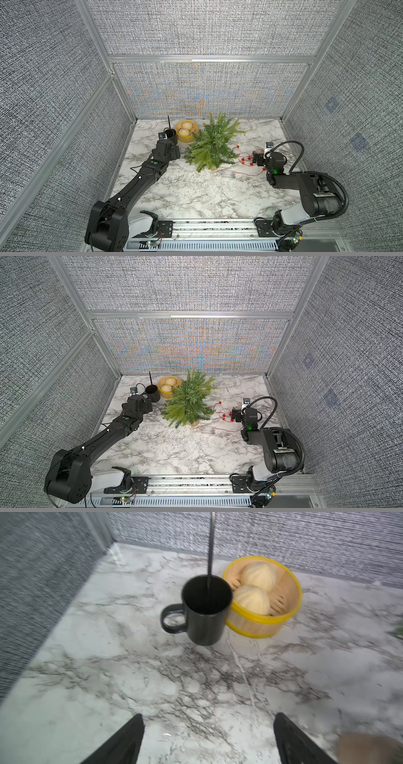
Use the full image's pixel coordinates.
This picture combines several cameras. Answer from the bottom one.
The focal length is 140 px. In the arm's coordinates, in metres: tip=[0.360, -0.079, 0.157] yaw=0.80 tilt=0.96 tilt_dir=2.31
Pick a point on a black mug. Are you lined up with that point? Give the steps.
Black mug: at (207, 621)
Going straight down, the gripper lands at: (198, 720)
Gap right in the picture: about 0.007 m
Gap up in the picture: about 0.121 m
Picture right, in the arm's axes = (cos(yaw), sin(yaw)) = (cos(0.80), sin(0.80)) = (0.697, 0.717)
Picture up, in the arm's axes = (-sin(yaw), cos(yaw)) = (-0.717, 0.697)
Move = gap right * picture right + gap up * picture up = 0.007 * (0.697, 0.717) + 0.121 * (-0.717, 0.697) = (-0.082, 0.089) m
New position = tip + move = (0.360, -0.079) + (-0.082, 0.089) = (0.278, 0.010) m
Length of the move = sqrt((-0.082)^2 + 0.089^2) = 0.121 m
Lined up (within 0.02 m)? 0.121 >= 0.02, so no
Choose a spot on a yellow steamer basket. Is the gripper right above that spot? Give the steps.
Yellow steamer basket: at (272, 621)
Going straight down, the gripper lands at: (198, 720)
Gap right in the picture: about 0.124 m
Gap up in the picture: about 0.143 m
Picture right, in the arm's axes = (cos(yaw), sin(yaw)) = (cos(0.80), sin(0.80)) = (0.697, 0.717)
Picture up, in the arm's axes = (-sin(yaw), cos(yaw)) = (-0.717, 0.697)
Move = gap right * picture right + gap up * picture up = 0.124 * (0.697, 0.717) + 0.143 * (-0.717, 0.697) = (-0.016, 0.189) m
New position = tip + move = (0.360, -0.079) + (-0.016, 0.189) = (0.344, 0.110) m
Length of the move = sqrt((-0.016)^2 + 0.189^2) = 0.190 m
Lined up (within 0.02 m)? 0.190 >= 0.02, so no
